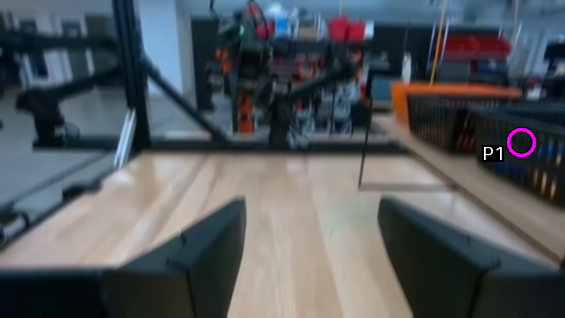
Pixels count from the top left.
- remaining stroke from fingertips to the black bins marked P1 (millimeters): 108
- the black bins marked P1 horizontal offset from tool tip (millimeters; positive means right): +167
